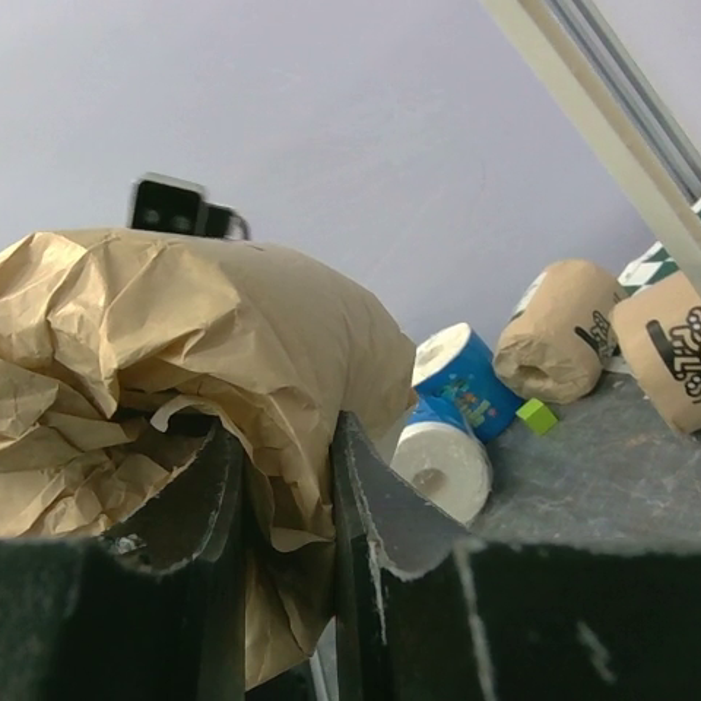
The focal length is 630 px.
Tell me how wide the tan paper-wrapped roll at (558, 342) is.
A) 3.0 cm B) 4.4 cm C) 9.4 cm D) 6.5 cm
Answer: C)
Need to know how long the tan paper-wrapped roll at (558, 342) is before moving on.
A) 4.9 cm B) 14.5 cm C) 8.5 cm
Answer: B)
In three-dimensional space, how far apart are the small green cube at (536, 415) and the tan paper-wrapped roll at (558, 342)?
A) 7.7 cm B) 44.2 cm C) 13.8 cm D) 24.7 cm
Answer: A)
